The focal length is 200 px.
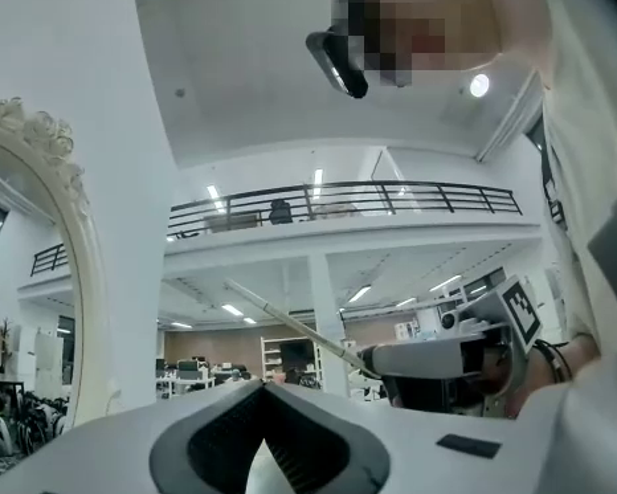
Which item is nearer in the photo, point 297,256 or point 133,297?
point 133,297

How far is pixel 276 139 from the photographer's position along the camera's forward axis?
3.875 metres

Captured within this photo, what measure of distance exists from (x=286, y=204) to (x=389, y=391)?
10.862ft

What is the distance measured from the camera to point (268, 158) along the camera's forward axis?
4388 millimetres

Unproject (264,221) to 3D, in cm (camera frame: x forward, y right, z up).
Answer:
(306.2, -67.7, 40.2)

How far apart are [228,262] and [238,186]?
108.22 inches

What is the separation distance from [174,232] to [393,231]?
11.488 feet

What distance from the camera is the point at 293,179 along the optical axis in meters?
4.793

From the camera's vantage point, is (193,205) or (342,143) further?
(342,143)

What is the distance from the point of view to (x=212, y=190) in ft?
14.542

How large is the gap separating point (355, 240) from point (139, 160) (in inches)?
103.47

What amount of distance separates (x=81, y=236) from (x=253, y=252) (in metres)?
2.381

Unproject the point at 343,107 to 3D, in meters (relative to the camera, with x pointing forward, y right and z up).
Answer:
(3.802, 0.794, 2.806)

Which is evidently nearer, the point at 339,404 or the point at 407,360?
the point at 339,404

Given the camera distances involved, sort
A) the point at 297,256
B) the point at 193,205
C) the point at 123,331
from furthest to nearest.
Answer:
the point at 193,205 > the point at 297,256 > the point at 123,331

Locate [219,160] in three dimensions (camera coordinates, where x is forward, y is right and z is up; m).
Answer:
(3.853, -1.801, 1.883)

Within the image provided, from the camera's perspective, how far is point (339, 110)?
12.513 ft

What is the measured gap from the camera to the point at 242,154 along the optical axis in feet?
12.828

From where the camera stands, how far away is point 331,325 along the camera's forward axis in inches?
89.05

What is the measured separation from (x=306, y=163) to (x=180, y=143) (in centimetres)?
279.9

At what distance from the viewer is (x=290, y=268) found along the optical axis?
323.4cm

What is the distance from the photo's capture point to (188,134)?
11.288 feet

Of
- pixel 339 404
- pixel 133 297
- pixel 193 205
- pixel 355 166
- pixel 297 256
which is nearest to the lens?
pixel 339 404
